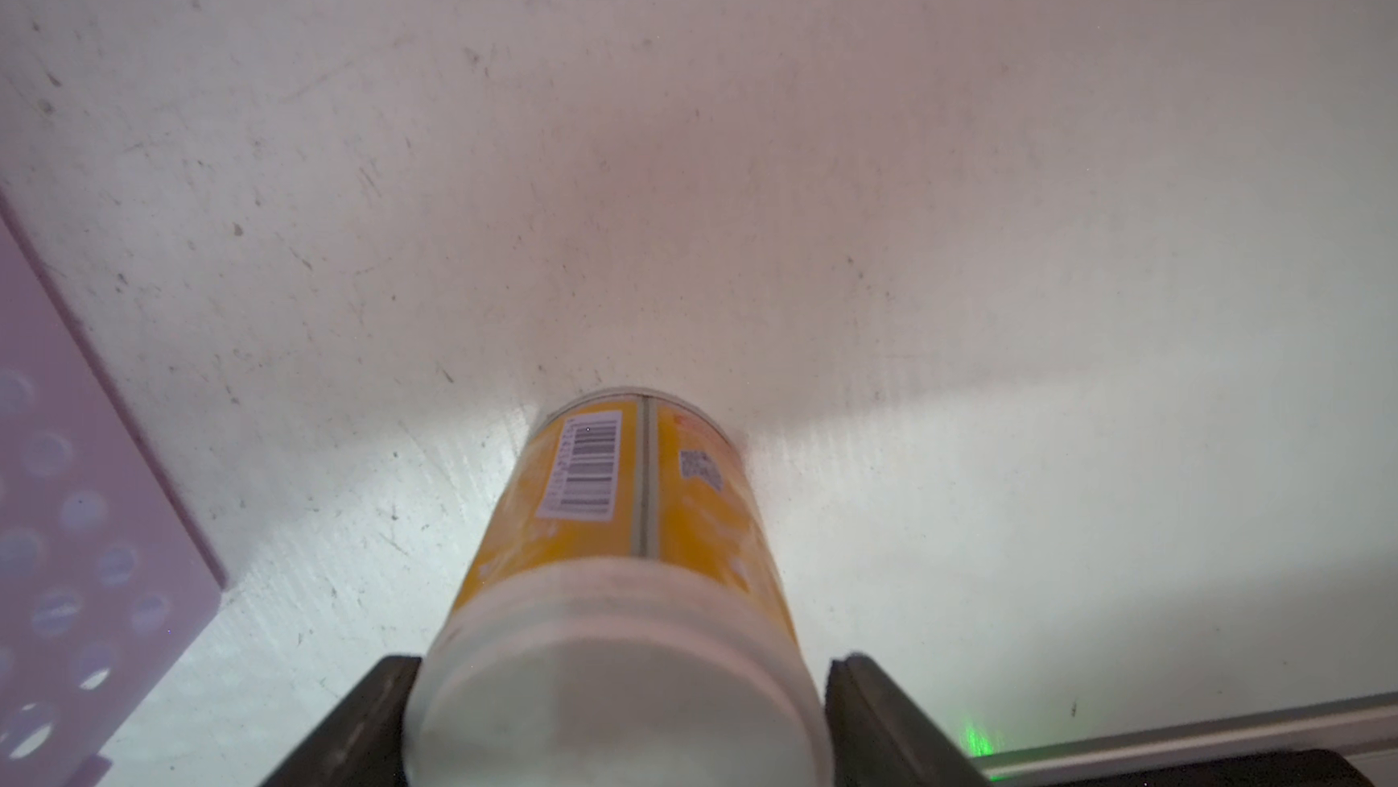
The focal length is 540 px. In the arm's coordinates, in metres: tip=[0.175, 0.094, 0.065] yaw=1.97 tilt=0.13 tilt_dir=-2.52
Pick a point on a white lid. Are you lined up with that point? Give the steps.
White lid: at (617, 735)
Where the gripper would land: (640, 688)
Offset right in the image: about -0.002 m
Offset up in the image: about 0.007 m (measured parallel to the ground, though from here the point appears below the landing spot)
Image right, in the arm's axes = (cos(yaw), sin(yaw)) = (cos(1.97), sin(1.97)) = (-0.389, 0.921)
Image up, in the arm's axes = (-sin(yaw), cos(yaw)) = (-0.921, -0.389)
Move = offset right * image right + offset up * image up = -0.002 * (-0.389, 0.921) + 0.007 * (-0.921, -0.389) = (-0.006, -0.005) m
Target = tip + move = (0.175, 0.094) + (-0.006, -0.005) = (0.169, 0.089) m
Distance to move = sqrt((-0.006)^2 + (-0.005)^2) = 0.008 m
Lined up (within 0.02 m)? 0.008 < 0.02, so yes
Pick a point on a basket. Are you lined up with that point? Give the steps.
Basket: at (16, 483)
Where the gripper would land: (640, 688)
Offset right in the image: about -0.140 m
Offset up in the image: about 0.019 m
Image right, in the arm's axes = (cos(yaw), sin(yaw)) = (cos(1.97), sin(1.97)) = (-0.389, 0.921)
Image up, in the arm's axes = (-sin(yaw), cos(yaw)) = (-0.921, -0.389)
Move = offset right * image right + offset up * image up = -0.140 * (-0.389, 0.921) + 0.019 * (-0.921, -0.389) = (0.037, -0.136) m
Target = tip + move = (0.175, 0.094) + (0.037, -0.136) = (0.212, -0.042) m
Distance to move = sqrt(0.037^2 + (-0.136)^2) = 0.141 m
Lined up (within 0.02 m)? 0.141 >= 0.02, so no
